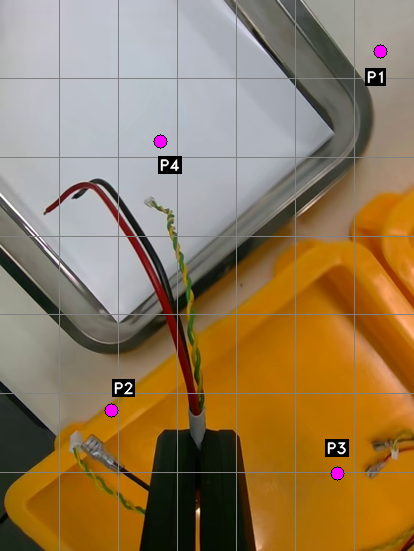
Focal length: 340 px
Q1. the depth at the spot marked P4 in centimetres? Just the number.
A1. 24.4

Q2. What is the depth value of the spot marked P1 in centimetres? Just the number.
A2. 22.5

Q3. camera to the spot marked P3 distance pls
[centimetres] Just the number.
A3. 29.2

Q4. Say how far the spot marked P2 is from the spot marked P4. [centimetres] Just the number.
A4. 18.7

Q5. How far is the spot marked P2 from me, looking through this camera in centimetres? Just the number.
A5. 21.8

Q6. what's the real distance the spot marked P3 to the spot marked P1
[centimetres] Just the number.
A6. 33.0

